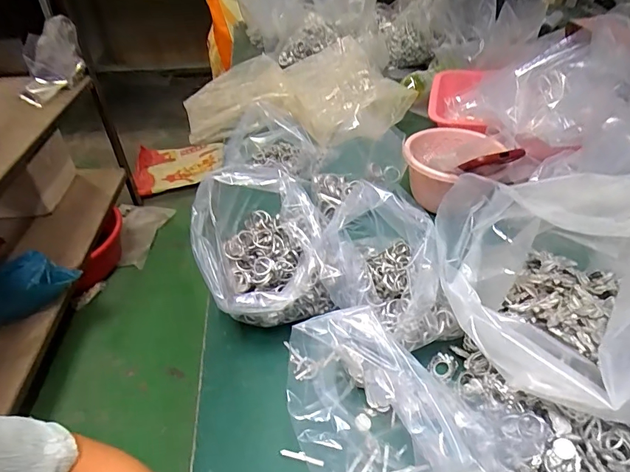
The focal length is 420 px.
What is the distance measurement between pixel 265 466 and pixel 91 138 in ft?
6.97

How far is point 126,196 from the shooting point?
71.92 inches

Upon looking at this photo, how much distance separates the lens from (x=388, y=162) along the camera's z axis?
624 mm

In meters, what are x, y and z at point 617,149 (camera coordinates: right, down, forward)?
(0.362, -0.104, 0.508)

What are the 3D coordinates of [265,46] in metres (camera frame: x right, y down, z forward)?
(-0.129, -0.497, 1.115)

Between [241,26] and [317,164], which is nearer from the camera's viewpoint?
[317,164]

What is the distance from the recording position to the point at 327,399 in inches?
14.14

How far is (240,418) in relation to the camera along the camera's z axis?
1.293 ft

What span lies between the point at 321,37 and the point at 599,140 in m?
0.69

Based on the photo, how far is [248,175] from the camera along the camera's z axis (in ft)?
1.40

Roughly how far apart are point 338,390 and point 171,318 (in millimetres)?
1154

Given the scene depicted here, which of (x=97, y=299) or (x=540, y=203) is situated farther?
(x=97, y=299)

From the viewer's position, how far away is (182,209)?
1.78 m

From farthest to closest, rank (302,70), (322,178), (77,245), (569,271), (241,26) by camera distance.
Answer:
1. (77,245)
2. (241,26)
3. (302,70)
4. (322,178)
5. (569,271)

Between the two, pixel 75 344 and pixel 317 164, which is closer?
pixel 317 164

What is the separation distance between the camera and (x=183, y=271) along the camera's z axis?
64.14 inches

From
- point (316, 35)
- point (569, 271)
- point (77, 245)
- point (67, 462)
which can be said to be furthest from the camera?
point (77, 245)

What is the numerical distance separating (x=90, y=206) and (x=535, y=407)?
1.50 metres

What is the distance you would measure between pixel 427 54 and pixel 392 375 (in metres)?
0.92

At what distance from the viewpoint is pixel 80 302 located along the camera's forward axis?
1.37 metres

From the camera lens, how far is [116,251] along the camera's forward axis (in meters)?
1.58

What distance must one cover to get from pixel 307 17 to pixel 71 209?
1019mm

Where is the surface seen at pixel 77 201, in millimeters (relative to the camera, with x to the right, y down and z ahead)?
(-830, -120, 1483)
